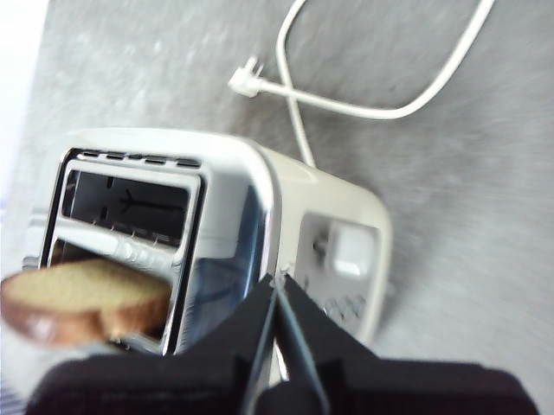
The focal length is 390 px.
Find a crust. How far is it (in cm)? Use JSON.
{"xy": [43, 324], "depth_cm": 20.2}
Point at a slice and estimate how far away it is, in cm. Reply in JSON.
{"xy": [89, 300], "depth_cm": 21.8}
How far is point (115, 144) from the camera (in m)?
0.250
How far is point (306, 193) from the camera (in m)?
0.204
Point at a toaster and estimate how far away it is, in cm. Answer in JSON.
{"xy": [206, 212], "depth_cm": 20.1}
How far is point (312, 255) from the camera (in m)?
0.204
